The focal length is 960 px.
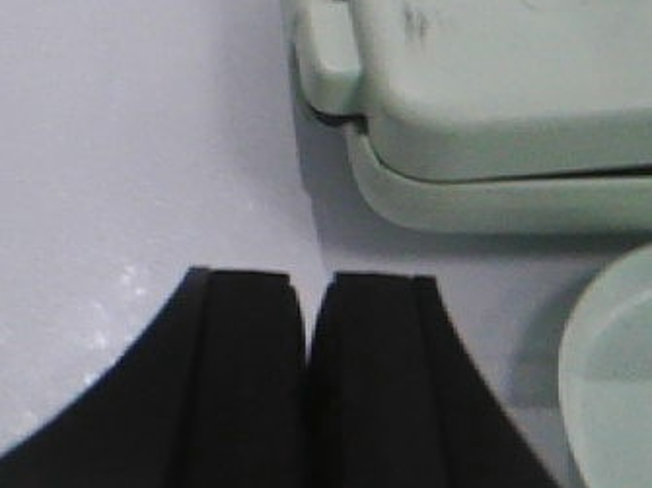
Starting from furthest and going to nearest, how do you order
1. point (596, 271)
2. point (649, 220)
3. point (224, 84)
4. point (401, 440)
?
point (224, 84), point (596, 271), point (649, 220), point (401, 440)

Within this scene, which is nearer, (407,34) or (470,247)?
(407,34)

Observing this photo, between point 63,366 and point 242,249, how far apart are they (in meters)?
0.090

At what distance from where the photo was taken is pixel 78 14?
1.720 feet

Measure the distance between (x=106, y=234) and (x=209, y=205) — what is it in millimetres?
48

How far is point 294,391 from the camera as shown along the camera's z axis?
9.4 centimetres

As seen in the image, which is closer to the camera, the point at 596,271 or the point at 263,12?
the point at 596,271

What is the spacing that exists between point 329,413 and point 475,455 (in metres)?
0.015

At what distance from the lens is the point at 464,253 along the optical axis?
0.433 m

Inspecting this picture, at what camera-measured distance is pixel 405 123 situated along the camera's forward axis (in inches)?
14.12

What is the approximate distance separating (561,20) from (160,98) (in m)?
0.208

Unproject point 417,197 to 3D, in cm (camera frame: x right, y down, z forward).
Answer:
(3.6, -1.8, 38.0)

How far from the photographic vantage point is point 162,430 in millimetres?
83

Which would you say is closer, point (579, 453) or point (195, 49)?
point (579, 453)

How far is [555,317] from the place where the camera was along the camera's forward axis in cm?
41.5

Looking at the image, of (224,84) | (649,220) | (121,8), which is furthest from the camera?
(121,8)

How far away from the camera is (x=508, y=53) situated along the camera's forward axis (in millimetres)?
371

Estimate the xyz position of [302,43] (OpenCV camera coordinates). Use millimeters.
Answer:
(-10, -86, 404)

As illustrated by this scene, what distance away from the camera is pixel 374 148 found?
380 millimetres

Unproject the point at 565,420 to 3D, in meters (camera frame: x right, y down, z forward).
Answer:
(0.086, 0.063, 0.357)

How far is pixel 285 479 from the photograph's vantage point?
0.270 ft

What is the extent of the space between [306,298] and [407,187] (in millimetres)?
69

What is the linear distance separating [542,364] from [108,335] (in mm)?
175
